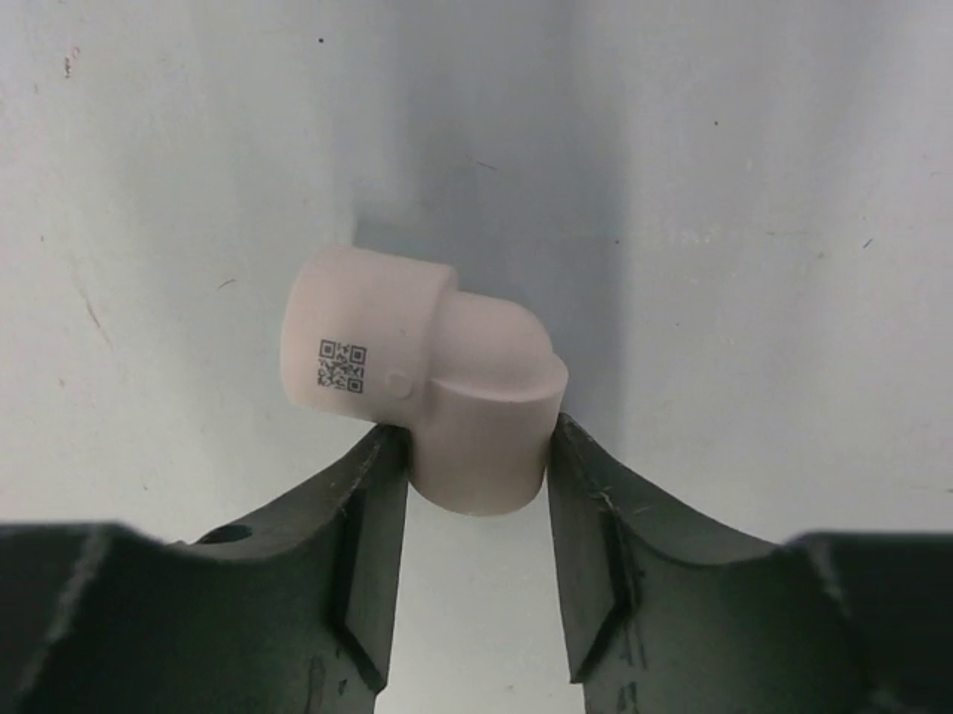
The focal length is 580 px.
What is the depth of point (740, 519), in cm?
15.3
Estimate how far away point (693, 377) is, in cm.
14.2
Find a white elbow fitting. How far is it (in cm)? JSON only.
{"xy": [384, 345], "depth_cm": 11.5}
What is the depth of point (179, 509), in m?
0.188
